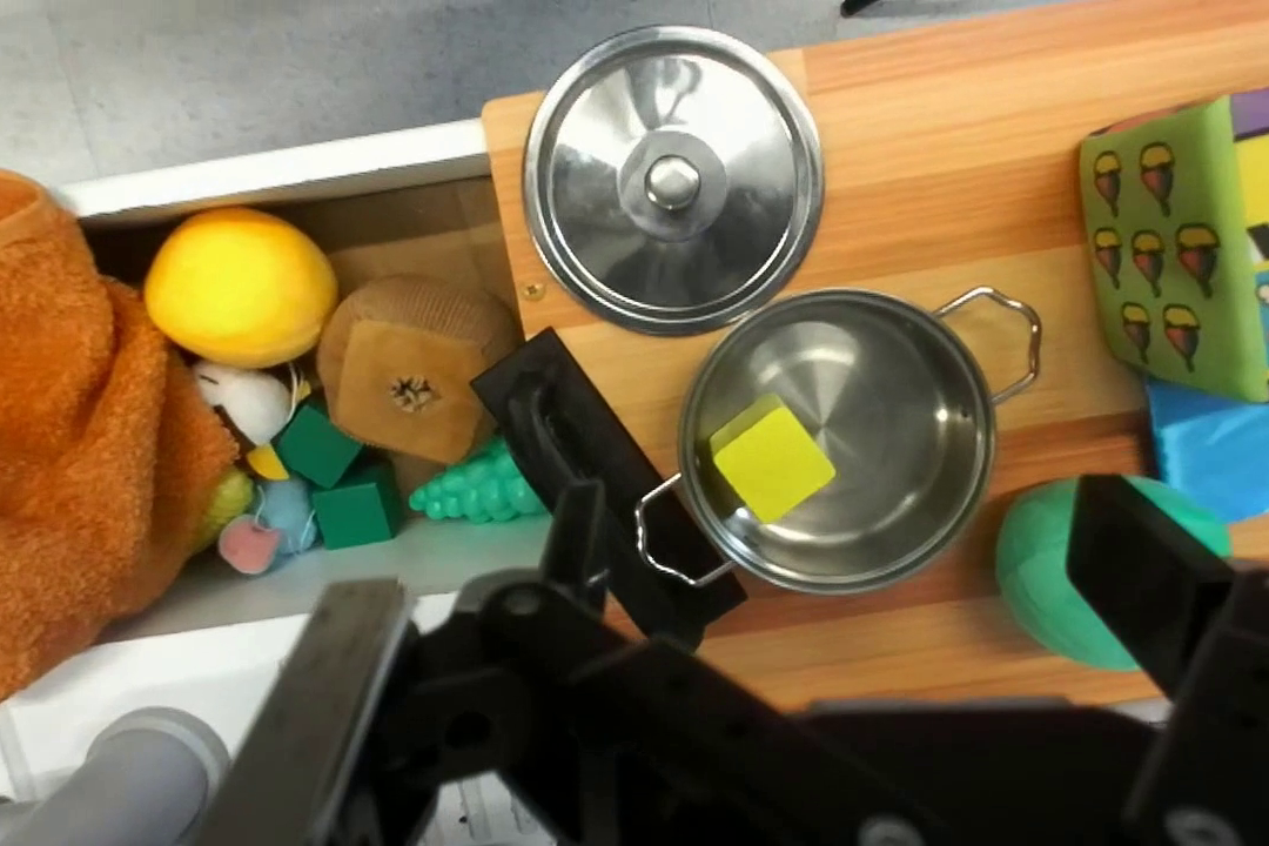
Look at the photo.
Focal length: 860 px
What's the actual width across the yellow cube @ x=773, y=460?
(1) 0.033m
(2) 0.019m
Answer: (1)
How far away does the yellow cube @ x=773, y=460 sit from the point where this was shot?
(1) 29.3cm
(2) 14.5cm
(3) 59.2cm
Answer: (1)
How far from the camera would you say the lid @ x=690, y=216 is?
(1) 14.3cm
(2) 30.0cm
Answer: (2)
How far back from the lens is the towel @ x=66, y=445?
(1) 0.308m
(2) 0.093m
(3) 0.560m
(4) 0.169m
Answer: (1)
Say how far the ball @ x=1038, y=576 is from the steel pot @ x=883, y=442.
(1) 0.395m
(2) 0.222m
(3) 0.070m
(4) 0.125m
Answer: (3)
